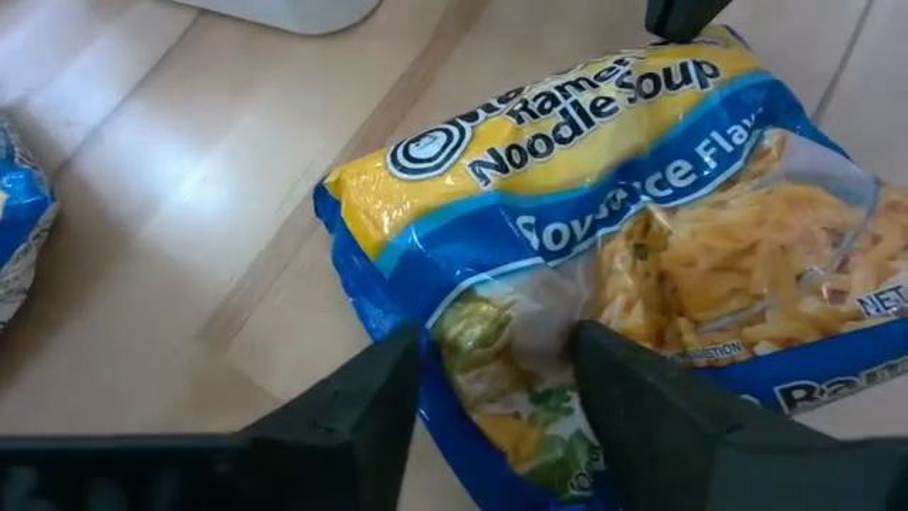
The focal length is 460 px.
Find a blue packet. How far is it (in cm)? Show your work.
Position in the image: (610, 226)
Edge pixels: (425, 361), (853, 162)
Apparent size = √((853 - 425)² + (361 - 162)²) = 472 px
Physical size ≈ 10.3 cm
Distance from the camera = focal length × physical size / apparent size = 460 × 10.3 / 472 = 10.0 cm
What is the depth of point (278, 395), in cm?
12.8
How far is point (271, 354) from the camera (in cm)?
13.3
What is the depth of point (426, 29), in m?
0.175
